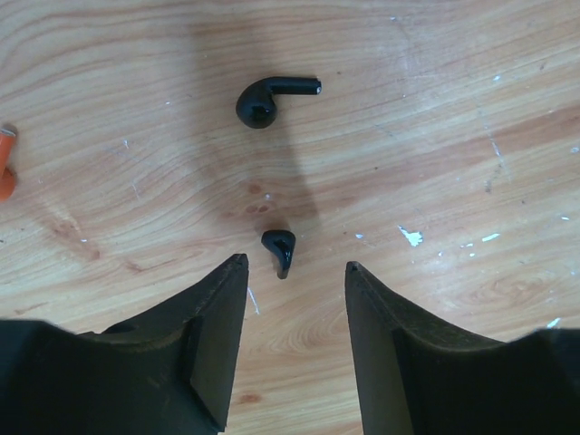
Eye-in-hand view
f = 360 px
Which is nearest the camera out of the spot at pixel (382, 278) and the spot at pixel (222, 132)? Use a full sentence. Answer: Checking the spot at pixel (382, 278) against the spot at pixel (222, 132), the one with less depth is the spot at pixel (222, 132).
Which is nearest the camera out of the spot at pixel (45, 59) and the spot at pixel (487, 150)? Use a full sentence. Answer: Checking the spot at pixel (45, 59) against the spot at pixel (487, 150), the one with less depth is the spot at pixel (45, 59).
Which is nearest the camera out of the spot at pixel (111, 281) and the spot at pixel (242, 262)? Use a full sentence. Answer: Checking the spot at pixel (111, 281) against the spot at pixel (242, 262), the one with less depth is the spot at pixel (242, 262).
So how far is the spot at pixel (487, 150) from the spot at pixel (111, 281)? Use a full sentence. Answer: The vector from the spot at pixel (487, 150) to the spot at pixel (111, 281) has a length of 196 millimetres.
